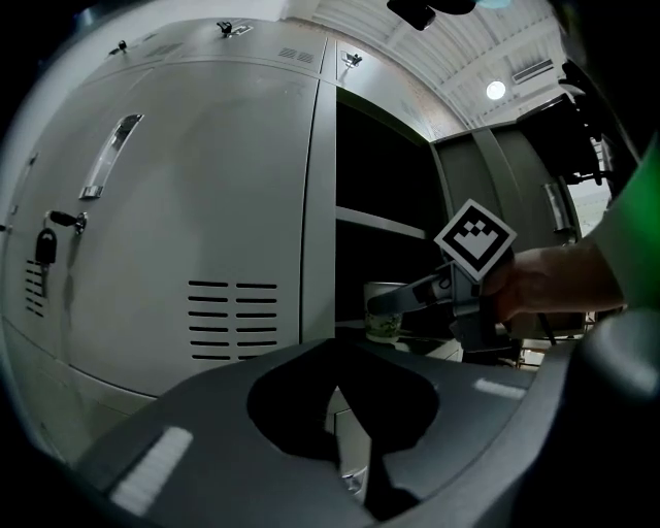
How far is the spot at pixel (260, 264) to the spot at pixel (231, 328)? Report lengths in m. 0.047 meters
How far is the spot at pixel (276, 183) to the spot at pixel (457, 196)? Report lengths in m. 0.332 meters
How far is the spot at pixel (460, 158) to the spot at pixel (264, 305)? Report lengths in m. 0.429 meters
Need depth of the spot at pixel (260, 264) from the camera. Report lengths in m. 0.102 meters
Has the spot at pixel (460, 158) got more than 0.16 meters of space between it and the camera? yep
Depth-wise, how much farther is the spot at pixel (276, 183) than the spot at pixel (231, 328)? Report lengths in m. 0.032 meters
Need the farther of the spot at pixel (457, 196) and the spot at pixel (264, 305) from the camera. the spot at pixel (457, 196)
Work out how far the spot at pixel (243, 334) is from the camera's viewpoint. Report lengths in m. 0.089 meters
